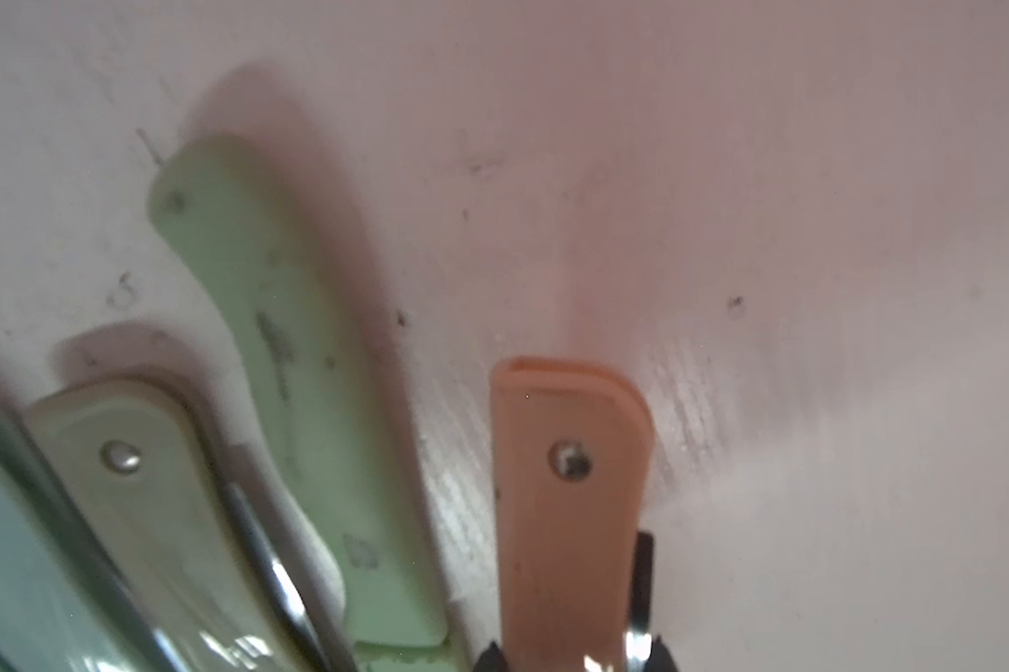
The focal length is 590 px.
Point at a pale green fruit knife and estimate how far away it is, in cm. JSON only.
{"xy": [220, 210], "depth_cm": 7.7}
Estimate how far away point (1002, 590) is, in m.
0.130
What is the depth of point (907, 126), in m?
0.091
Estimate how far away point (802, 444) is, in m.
0.111
